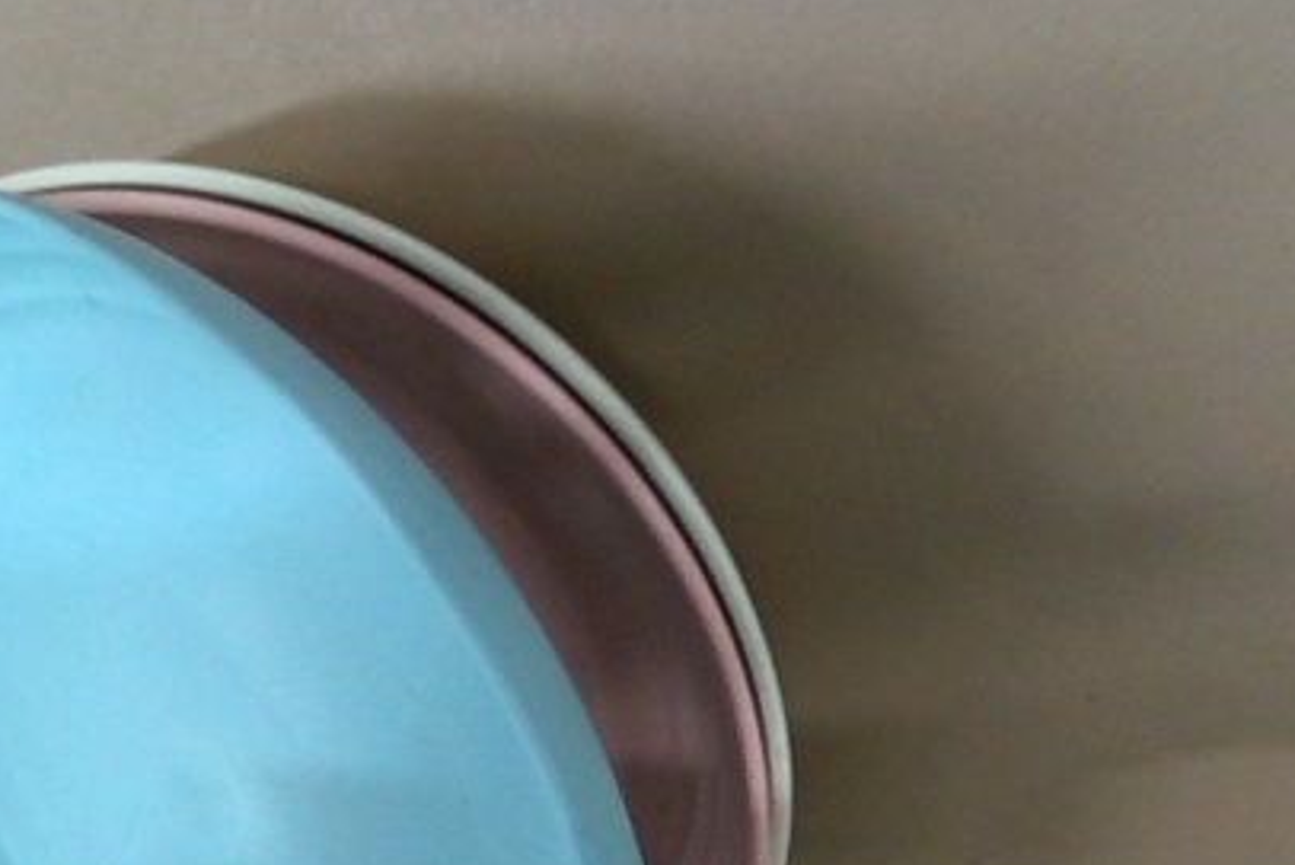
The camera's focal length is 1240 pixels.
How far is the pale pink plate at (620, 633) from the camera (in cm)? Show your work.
Real size ≈ 13.3 cm
Opposite edges: (196, 167), (790, 835)
Size in the image = √((790 − 196)² + (835 − 167)²) = 894 px
Distance from the camera = focal length × real size ÷ size in the image = 1240 × 13.3 ÷ 894 = 18.4 cm
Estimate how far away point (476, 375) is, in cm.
18.3
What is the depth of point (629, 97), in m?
0.181
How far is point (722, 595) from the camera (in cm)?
18.3
